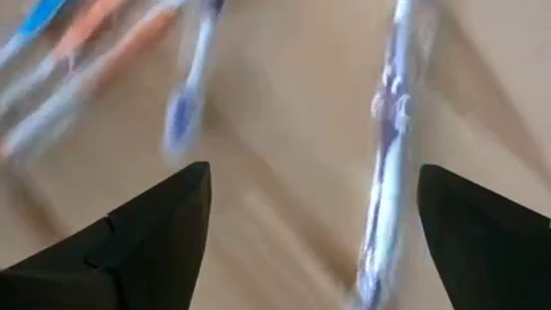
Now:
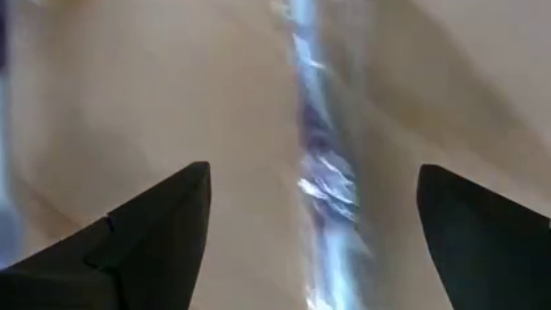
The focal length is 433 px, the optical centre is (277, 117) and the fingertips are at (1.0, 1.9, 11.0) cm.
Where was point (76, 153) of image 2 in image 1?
[236, 75]
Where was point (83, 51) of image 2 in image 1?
[256, 18]
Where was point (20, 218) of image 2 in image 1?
[198, 105]
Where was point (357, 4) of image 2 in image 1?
[431, 27]
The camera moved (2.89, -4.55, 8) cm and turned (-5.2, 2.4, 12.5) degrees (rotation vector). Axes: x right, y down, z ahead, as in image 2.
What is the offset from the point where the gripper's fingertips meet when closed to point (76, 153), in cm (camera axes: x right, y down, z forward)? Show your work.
Same point in image 1: (236, 75)
Lens distortion: small
Corrected for the turn = (236, 75) rotated by (5.2, -2.4, -12.5) degrees = (205, 47)
Disparity in x = 205 − 76 = 129 px
Pixels from centre = 205 − 277 = -72 px
Depth = (focal length × move right − pixels from centre × move ahead) ÷ disparity = (433 × 2.89 − (-72) × 8) ÷ 129 = (1251.37 − (-576)) ÷ 129 = 1827.37 ÷ 129 = 14.2 cm
Right of the camera = (x − centre x) × depth ÷ focal length = (76 − 277) × 14.2 ÷ 433 = -6.6 cm
Down from the camera = (y − centre y) × depth ÷ focal length = (153 − 117) × 14.2 ÷ 433 = 1.2 cm
From the fingertips = (right, down, depth) − fingertips = (-6.6, 1.2, 14.2) − (1.0, 1.9, 11.0) = (-7.6, -0.7, 3.2) cm
Between the fingers? no
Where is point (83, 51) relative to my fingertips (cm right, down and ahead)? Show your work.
Same point in image 1: (256, 18)
Lens distortion: small
Corrected for the turn = (256, 18) rotated by (5.2, -2.4, -12.5) degrees = (211, -15)
Disparity in x = 211 − 83 = 128 px
Pixels from centre = 211 − 277 = -66 px
Depth = (focal length × move right − pixels from centre × move ahead) ÷ disparity = (433 × 2.89 − (-66) × 8) ÷ 128 = (1251.37 − (-528)) ÷ 128 = 1779.37 ÷ 128 = 13.9 cm
Right of the camera = (x − centre x) × depth ÷ focal length = (83 − 277) × 13.9 ÷ 433 = -6.2 cm
Down from the camera = (y − centre y) × depth ÷ focal length = (51 − 117) × 13.9 ÷ 433 = -2.1 cm
From the fingertips = (right, down, depth) − fingertips = (-6.2, -2.1, 13.9) − (1.0, 1.9, 11.0) = (-7.2, -4.0, 2.9) cm
Between the fingers? no
